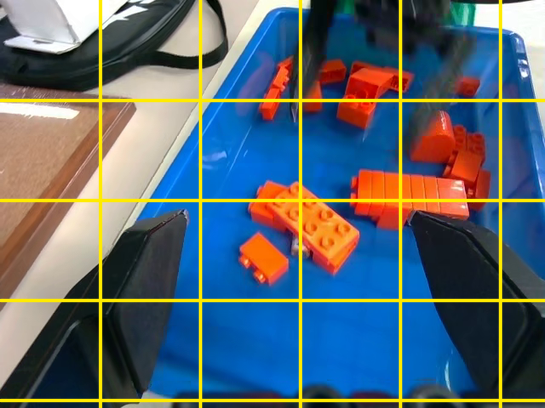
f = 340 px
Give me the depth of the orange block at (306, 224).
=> Approximately 21.6 centimetres
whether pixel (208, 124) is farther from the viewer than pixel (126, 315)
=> Yes
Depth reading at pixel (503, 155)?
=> Approximately 23.7 centimetres
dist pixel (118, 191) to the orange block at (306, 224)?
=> Approximately 16.0 centimetres
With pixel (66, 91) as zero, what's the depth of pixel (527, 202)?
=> Approximately -15.0 centimetres
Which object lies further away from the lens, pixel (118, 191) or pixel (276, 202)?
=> Pixel (118, 191)
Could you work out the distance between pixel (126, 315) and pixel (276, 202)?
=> Approximately 16.8 centimetres
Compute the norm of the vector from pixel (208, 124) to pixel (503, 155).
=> Approximately 20.9 centimetres
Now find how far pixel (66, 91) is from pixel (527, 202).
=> Approximately 40.8 centimetres
